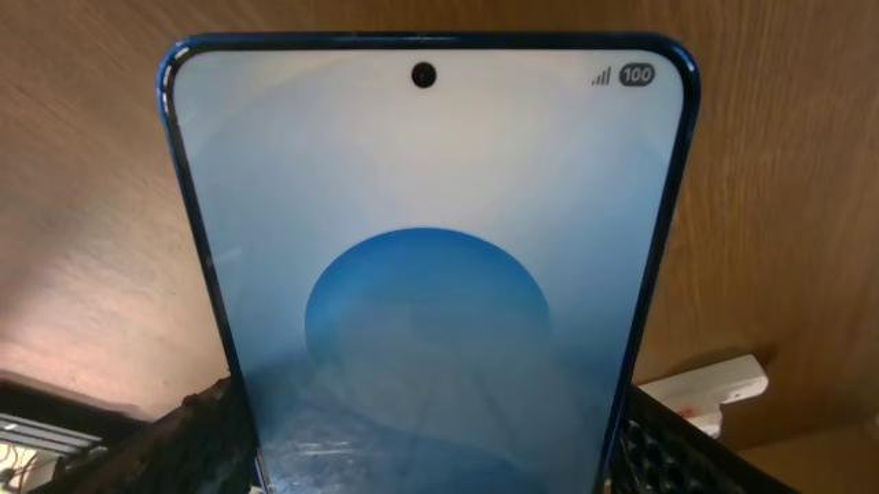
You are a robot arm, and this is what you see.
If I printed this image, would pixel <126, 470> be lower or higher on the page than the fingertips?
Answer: Lower
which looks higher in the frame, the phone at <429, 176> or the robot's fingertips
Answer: The phone at <429, 176>
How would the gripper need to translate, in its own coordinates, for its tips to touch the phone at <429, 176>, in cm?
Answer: Left 0.1 cm; up 5.3 cm; back 0.7 cm
